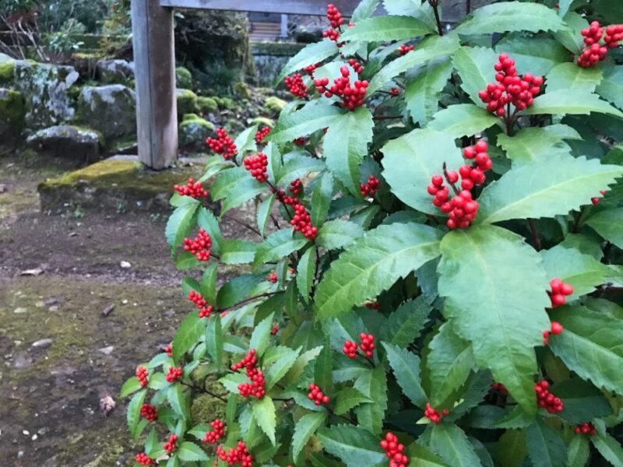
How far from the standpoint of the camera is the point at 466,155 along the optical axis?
70 centimetres

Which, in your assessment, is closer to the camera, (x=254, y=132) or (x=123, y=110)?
(x=254, y=132)

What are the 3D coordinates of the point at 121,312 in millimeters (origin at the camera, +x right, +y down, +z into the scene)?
(-1139, 473, 3064)

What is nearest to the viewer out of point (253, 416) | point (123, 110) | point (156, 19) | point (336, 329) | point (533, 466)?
point (533, 466)

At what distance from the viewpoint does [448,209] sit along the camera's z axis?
65 cm

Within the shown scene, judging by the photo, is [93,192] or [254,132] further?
[93,192]

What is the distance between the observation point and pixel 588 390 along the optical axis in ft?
2.59

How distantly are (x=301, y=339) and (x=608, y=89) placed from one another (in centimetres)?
90

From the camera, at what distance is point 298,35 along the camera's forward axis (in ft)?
36.8

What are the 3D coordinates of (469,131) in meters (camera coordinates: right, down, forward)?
(0.24, -0.15, 0.77)

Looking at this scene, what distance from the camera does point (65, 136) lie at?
18.7 ft

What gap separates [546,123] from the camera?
102cm

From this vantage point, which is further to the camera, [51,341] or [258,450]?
[51,341]

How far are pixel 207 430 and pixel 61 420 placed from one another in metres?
0.97

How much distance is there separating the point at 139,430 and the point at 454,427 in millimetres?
1223

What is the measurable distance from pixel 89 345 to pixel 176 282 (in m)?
0.84

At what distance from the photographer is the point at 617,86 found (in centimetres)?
86

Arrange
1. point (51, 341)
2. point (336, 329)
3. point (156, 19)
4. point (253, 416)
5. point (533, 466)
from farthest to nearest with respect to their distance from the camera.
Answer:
point (156, 19) → point (51, 341) → point (253, 416) → point (336, 329) → point (533, 466)

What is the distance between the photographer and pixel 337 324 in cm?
106

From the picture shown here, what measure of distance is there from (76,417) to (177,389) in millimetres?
923

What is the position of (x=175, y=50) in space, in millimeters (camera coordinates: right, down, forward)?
(-1753, -2355, 6605)

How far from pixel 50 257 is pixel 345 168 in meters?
3.56

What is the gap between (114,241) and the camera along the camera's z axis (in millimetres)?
4027
